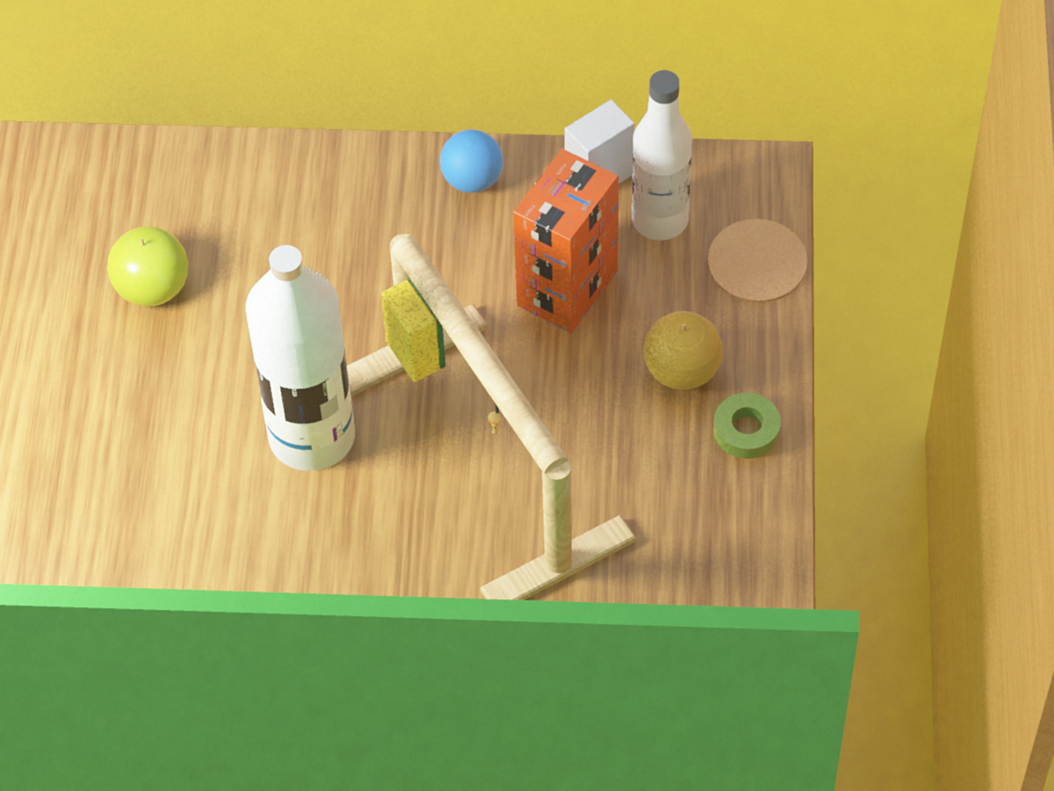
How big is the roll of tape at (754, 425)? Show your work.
True size: about 6.5 cm
Edge pixels: (714, 425), (779, 425)
Size in the image = 779 - 714 = 65 px
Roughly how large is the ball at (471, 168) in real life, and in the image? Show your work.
True size: about 6.5 cm
Edge pixels: (471, 129), (471, 192)
Size in the image = 192 - 129 = 63 px
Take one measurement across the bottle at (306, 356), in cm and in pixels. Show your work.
True size: about 8.6 cm
Edge pixels: (256, 365), (344, 350)
Size in the image = sqrt((344 - 256)^2 + (365 - 350)^2) = 89 px
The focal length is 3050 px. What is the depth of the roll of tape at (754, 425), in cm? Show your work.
Depth = focal length * true size / size in the image = 3050 * 6.5 / 65 = 305.0 cm
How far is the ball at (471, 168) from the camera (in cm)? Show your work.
Depth = focal length * true size / size in the image = 3050 * 6.5 / 63 = 314.7 cm
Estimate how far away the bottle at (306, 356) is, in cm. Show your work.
Depth = focal length * true size / size in the image = 3050 * 8.6 / 89 = 294.7 cm
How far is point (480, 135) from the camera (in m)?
3.21
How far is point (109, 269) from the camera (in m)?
3.14
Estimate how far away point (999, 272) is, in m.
3.02
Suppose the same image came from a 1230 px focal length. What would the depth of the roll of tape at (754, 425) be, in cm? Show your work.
Depth = focal length * true size / size in the image = 1230 * 6.5 / 65 = 123.0 cm
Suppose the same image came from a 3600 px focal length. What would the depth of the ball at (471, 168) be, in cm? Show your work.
Depth = focal length * true size / size in the image = 3600 * 6.5 / 63 = 371.4 cm
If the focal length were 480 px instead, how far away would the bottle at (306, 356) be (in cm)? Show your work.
Depth = focal length * true size / size in the image = 480 * 8.6 / 89 = 46.4 cm
